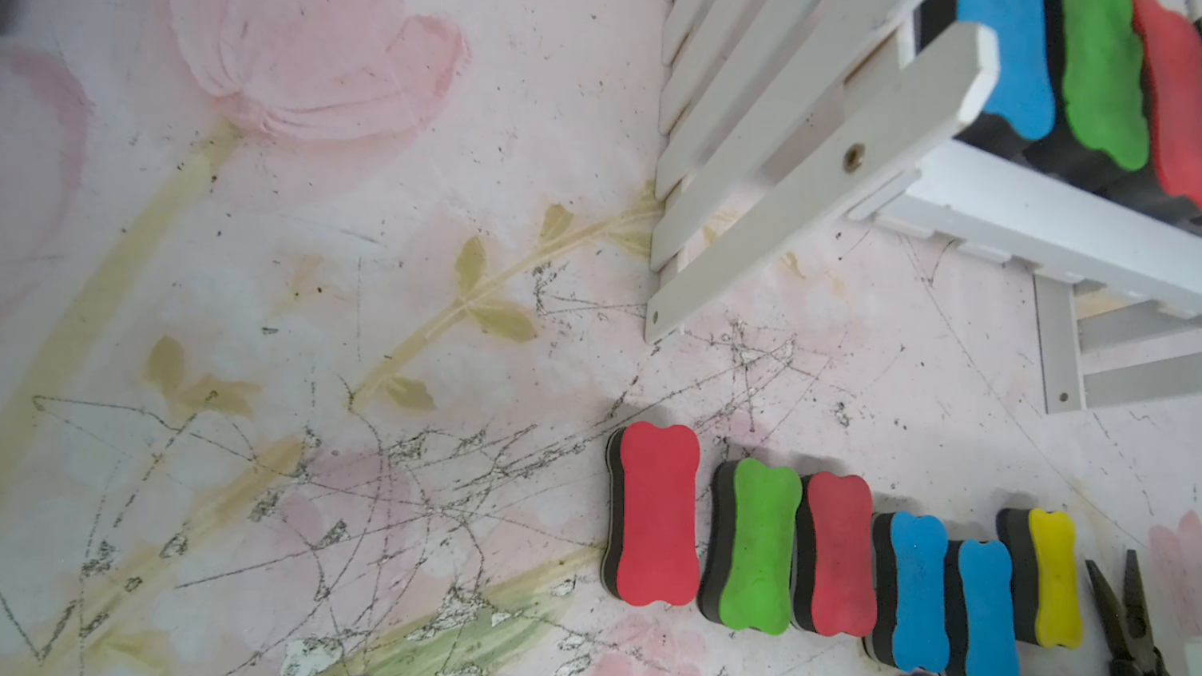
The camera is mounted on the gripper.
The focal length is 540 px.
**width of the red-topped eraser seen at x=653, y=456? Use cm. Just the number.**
3.6

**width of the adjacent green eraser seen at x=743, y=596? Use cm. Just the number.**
3.7

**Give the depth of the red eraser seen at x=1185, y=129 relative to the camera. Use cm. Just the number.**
16.9

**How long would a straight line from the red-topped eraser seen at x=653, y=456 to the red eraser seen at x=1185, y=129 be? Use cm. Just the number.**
20.4

